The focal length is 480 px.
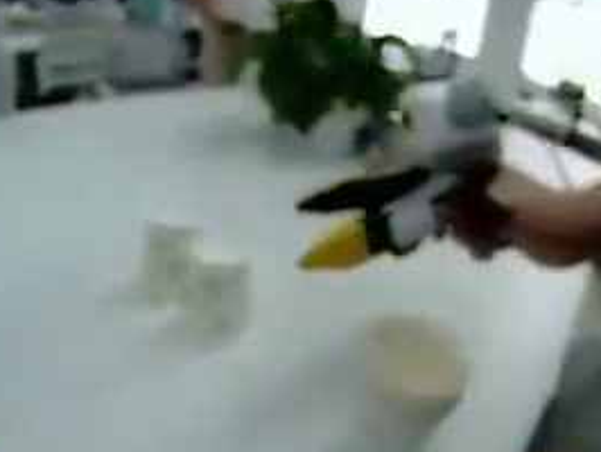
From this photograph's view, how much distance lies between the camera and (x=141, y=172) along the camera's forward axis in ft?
2.491

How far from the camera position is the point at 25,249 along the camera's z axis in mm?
499

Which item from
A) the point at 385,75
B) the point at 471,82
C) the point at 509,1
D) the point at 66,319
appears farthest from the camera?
the point at 509,1

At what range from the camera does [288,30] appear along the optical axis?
0.840 metres

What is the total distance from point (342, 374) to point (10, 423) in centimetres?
28.2

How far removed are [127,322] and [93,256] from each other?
0.129 m

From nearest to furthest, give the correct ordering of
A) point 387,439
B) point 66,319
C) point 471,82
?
point 387,439, point 471,82, point 66,319

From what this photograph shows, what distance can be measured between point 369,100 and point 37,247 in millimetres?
639

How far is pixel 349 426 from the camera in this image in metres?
0.359

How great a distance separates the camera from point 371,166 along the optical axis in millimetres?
951

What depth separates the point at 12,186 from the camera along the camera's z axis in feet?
2.120

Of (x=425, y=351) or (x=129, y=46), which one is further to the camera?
(x=129, y=46)

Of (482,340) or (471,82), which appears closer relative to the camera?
(471,82)

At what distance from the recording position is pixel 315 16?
903 mm

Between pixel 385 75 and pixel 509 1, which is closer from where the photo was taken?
pixel 385 75

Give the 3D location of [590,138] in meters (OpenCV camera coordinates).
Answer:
(1.933, -0.605, 2.735)

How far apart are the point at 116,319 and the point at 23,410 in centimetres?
13.5

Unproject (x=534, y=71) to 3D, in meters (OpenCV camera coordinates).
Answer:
(2.600, -1.720, 4.664)

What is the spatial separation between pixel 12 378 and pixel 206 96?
3.823 feet

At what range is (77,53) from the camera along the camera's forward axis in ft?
8.360

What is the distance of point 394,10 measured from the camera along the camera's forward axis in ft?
17.909

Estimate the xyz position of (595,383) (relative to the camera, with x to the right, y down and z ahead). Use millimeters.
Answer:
(297, 144, 393)

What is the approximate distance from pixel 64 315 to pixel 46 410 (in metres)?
0.122
